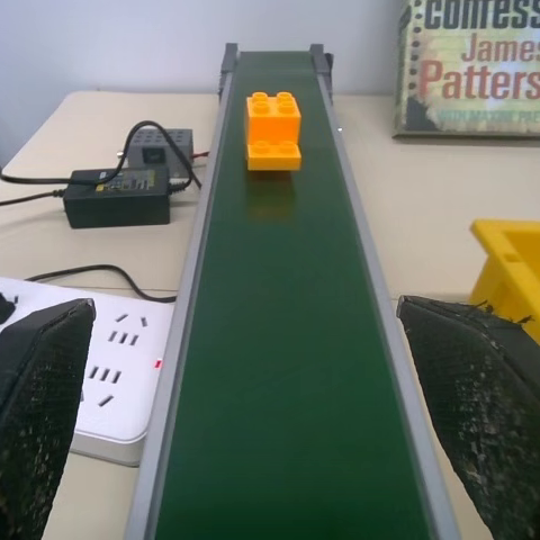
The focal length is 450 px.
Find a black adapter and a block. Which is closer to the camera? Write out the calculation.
Black adapter: pixel (135, 199), depth ~ 37.1 cm
Block: pixel (264, 156), depth ~ 28.5 cm
Depths: 28.5 < 37.1
Answer: block
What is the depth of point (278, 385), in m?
0.172
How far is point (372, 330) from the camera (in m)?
0.193
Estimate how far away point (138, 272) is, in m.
0.340
